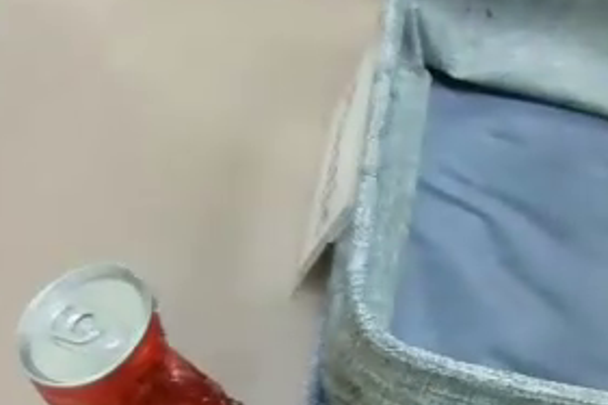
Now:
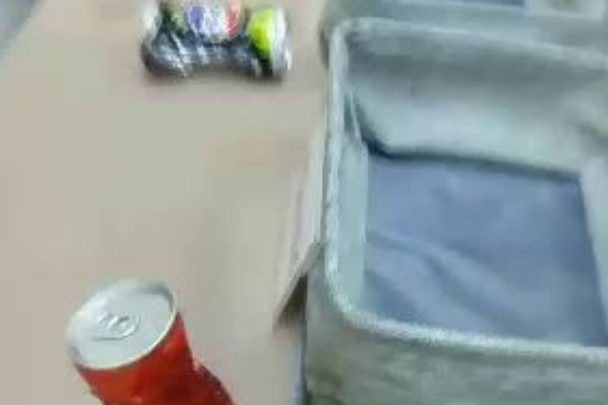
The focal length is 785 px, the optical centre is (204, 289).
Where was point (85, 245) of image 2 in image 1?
[89, 171]
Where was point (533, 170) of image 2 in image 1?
out of view
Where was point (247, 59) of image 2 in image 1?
out of view
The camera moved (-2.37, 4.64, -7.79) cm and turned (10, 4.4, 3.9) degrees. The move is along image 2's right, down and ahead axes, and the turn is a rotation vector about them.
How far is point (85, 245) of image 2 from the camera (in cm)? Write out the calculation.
Match in image 1: (89, 171)
Lens distortion: small
Without the rotation = (89, 171) rotated by (-10, -4.4, -3.9) degrees = (25, 318)
Disparity in y = 318 - 245 = 73 px
Pixels from centre = 318 - 289 = 29 px
Depth = (focal length · move down - pixels from centre · move ahead) / disparity = (785 · 4.64 - 29 · (-7.79)) / 73 = (3642.4 - (-225.91)) / 73 = 3868.31 / 73 = 53.0 cm
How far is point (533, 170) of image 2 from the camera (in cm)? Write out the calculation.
Match in image 1: out of view, so can't triangulate
Estimated depth ≈ 53.8 cm
